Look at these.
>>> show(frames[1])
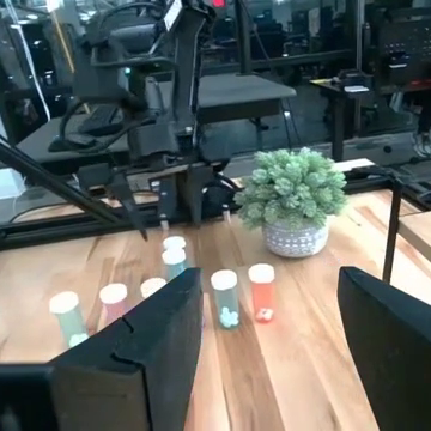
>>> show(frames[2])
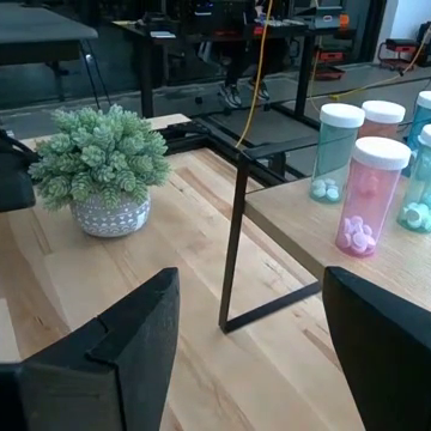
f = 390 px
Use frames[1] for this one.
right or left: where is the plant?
right
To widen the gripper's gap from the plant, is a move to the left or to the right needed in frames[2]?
right
